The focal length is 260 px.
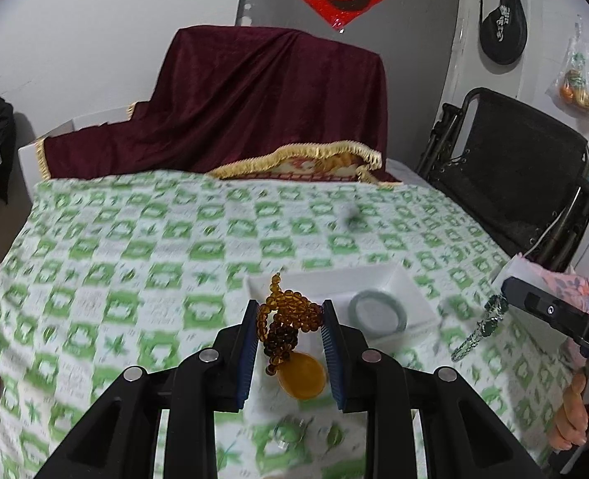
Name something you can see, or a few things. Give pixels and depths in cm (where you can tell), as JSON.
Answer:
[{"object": "amber bead necklace", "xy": [285, 327]}, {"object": "white tray", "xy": [409, 288], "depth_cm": 27.0}]

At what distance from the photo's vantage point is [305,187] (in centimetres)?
50.0

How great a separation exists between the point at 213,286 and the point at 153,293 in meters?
0.07

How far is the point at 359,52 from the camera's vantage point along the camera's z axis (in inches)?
15.06

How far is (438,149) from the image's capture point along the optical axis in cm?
75.4

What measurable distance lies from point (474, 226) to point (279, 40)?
0.58 m

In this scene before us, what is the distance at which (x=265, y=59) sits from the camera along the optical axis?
35.7 centimetres

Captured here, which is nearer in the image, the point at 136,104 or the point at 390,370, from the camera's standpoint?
the point at 390,370

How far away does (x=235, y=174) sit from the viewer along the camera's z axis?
0.49m

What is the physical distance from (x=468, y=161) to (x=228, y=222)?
834 mm

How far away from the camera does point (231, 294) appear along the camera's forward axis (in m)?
0.27

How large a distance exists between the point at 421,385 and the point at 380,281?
244mm

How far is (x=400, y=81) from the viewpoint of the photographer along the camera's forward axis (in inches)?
28.00

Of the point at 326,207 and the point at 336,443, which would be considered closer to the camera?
the point at 336,443

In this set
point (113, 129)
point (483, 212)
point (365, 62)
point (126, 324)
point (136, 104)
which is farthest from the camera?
point (483, 212)

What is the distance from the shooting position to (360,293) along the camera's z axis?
0.946ft

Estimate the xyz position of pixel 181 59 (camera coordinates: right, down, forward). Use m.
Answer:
(-0.191, -0.309, 0.323)

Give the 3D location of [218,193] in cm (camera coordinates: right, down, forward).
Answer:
(-13.4, -8.1, 43.2)
